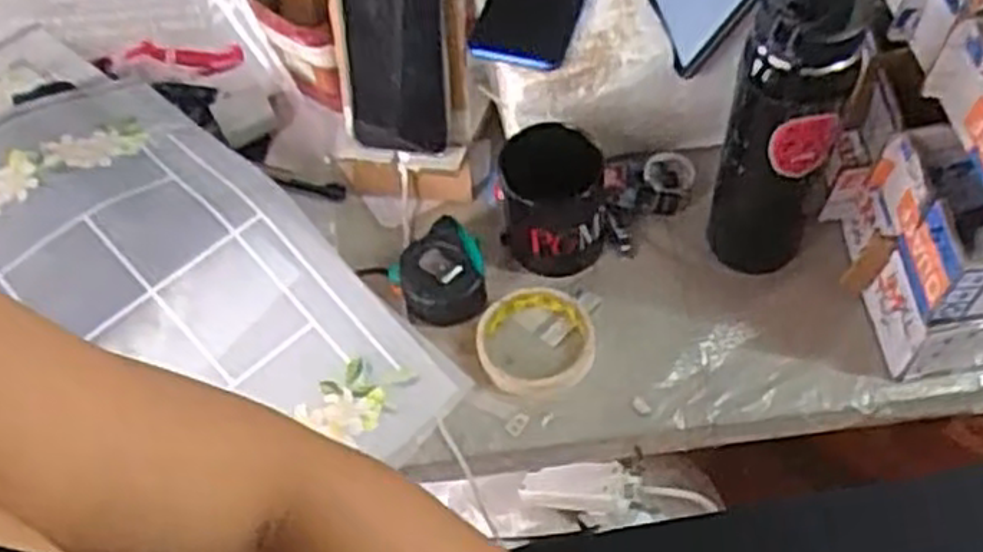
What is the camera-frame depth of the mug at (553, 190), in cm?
77.1
